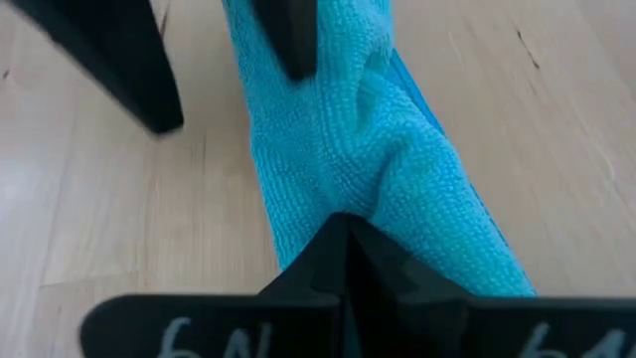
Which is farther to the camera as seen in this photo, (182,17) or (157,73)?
(182,17)

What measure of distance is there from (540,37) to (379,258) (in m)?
0.124

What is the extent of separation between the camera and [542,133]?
0.117 meters

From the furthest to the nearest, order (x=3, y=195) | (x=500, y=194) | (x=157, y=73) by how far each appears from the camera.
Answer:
(x=3, y=195), (x=500, y=194), (x=157, y=73)

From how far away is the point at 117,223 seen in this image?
5.08 inches

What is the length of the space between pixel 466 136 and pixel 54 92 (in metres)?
0.195

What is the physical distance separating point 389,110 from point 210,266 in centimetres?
8.3

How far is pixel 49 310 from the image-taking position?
0.395ft

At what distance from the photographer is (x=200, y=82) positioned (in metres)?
0.149

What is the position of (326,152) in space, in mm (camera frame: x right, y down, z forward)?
(3, -8, 99)

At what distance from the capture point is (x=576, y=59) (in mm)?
126

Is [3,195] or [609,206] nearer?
[609,206]

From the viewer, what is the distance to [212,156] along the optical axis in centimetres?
13.4

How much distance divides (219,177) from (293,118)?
0.145ft

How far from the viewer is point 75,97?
0.156 metres

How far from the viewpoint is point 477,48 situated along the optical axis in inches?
5.28

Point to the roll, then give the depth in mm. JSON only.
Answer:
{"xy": [373, 194], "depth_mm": 100}

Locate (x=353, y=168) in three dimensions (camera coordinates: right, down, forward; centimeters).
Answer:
(1.1, -0.3, 9.7)
